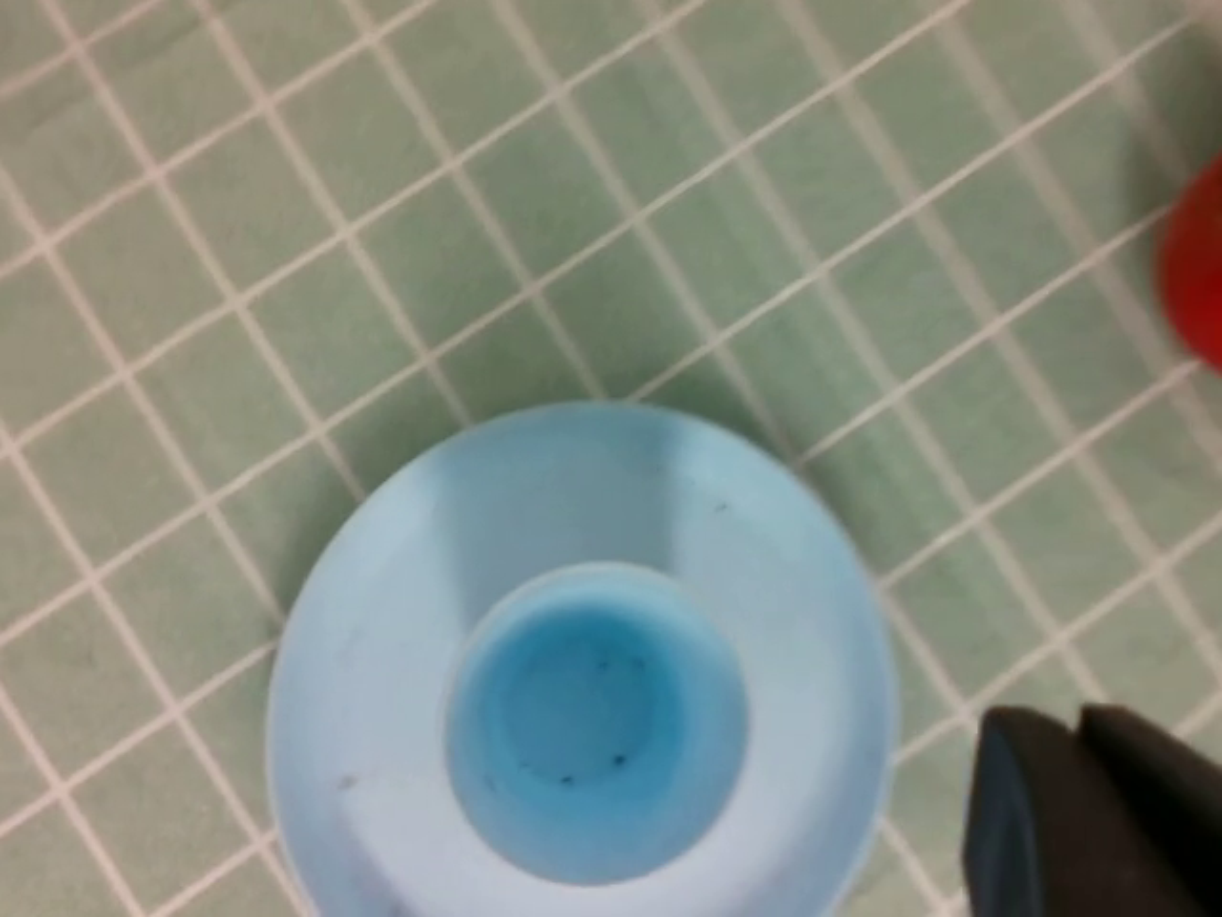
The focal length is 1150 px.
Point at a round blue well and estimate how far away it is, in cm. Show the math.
Position in the image: (592, 725)
Edges: (494, 610), (692, 843)
Span in pixels = √((692 − 494)² + (843 − 610)²) = 306 px
Physical span ≈ 9.8 cm
Depth = focal length × physical span ÷ span in pixels = 1150 × 9.8 ÷ 306 = 36.8 cm
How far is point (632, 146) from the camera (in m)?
0.403
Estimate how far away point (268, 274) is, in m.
0.388
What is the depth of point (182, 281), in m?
0.387
